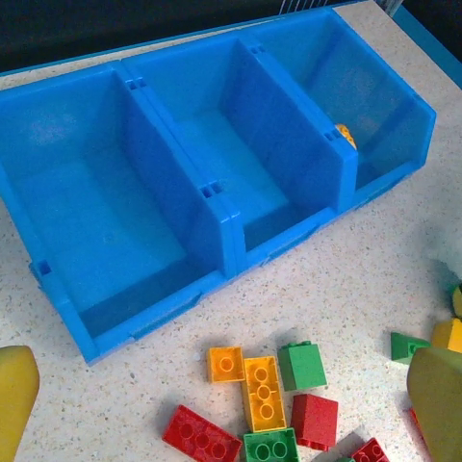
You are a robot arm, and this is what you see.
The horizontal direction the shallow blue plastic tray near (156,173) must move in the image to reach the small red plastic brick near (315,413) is right.
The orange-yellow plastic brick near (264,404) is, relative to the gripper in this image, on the right.
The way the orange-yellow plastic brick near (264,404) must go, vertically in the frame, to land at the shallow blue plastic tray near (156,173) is up.
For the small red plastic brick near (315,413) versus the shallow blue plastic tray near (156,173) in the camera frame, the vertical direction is down.
